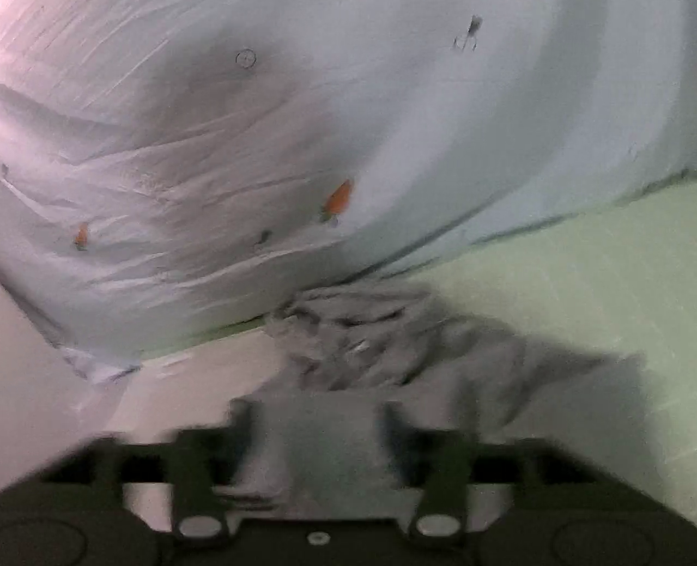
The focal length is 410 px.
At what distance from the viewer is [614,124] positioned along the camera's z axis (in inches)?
17.37

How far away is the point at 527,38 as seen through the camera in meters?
0.401

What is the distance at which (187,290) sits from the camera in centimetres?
65.2

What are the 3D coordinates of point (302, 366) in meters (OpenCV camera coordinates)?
(-0.054, 0.099, 0.469)

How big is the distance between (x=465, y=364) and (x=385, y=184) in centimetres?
26.7

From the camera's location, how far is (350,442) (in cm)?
33.1

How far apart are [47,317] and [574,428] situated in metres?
0.987

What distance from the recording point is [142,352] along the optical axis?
0.779m

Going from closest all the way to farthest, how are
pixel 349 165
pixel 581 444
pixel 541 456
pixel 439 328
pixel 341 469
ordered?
1. pixel 541 456
2. pixel 581 444
3. pixel 341 469
4. pixel 439 328
5. pixel 349 165

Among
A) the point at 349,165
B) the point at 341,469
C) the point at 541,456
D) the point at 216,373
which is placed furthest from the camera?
the point at 216,373

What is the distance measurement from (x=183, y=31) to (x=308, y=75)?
201 mm

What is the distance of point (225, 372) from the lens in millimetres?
589

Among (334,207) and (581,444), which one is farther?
(334,207)

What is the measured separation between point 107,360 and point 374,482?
0.798 metres

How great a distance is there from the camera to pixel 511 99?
445 mm

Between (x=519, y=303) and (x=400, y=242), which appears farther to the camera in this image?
(x=400, y=242)

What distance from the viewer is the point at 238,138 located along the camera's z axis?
536 millimetres

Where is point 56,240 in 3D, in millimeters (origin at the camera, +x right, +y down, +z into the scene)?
(-572, -93, 647)

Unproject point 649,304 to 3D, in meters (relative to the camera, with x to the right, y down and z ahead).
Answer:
(0.298, 0.016, 0.319)

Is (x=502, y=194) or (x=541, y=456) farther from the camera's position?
(x=502, y=194)

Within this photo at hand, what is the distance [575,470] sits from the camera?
70mm

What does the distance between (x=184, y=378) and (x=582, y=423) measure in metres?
0.598

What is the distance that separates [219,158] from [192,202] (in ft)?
0.276
